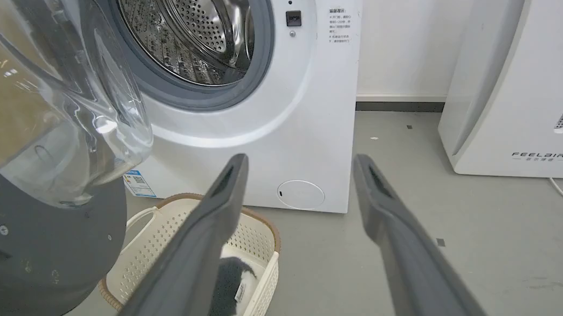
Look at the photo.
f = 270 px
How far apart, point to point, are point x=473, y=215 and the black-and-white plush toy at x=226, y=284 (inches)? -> Close to 23.8 inches.
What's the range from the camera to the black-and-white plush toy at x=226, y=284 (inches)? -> That's 18.1 inches.
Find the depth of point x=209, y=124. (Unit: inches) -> 22.0 inches from the camera.
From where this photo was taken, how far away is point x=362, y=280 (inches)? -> It's roughly 22.3 inches from the lens.
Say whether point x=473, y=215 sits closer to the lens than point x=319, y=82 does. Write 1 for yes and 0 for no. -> 0
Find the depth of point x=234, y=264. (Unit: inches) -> 19.3 inches from the camera.
